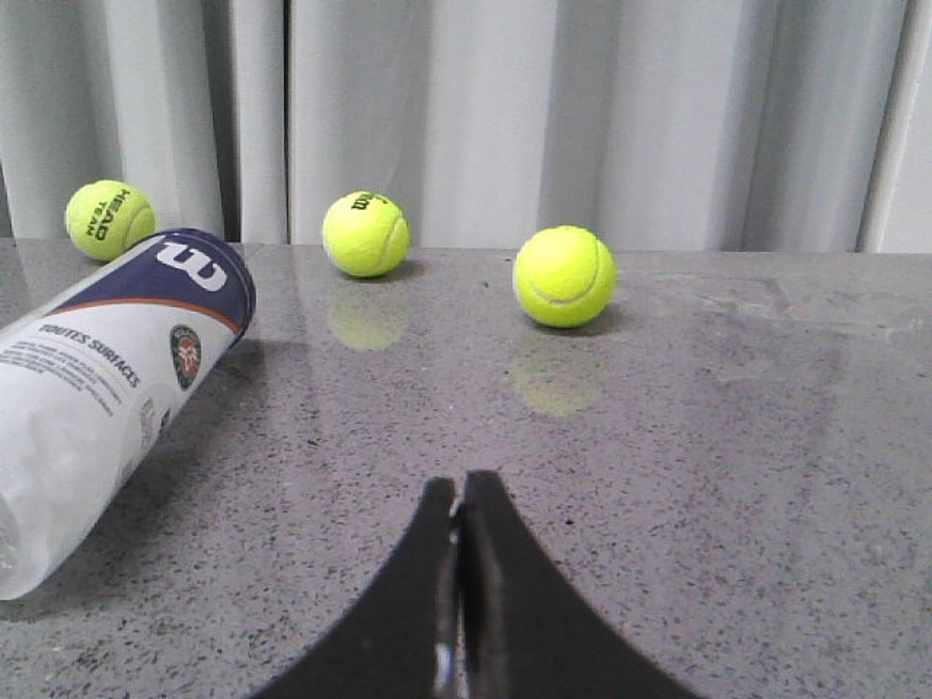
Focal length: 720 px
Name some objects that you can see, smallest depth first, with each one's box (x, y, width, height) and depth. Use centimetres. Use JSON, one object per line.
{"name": "white and navy bottle", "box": [0, 229, 256, 371], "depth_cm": 25.7}
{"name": "yellow tennis ball", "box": [513, 226, 103, 102], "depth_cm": 44.2}
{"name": "yellow tennis ball", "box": [322, 191, 87, 87], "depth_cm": 54.0}
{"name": "yellow tennis ball", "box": [64, 179, 92, 82], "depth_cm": 56.3}

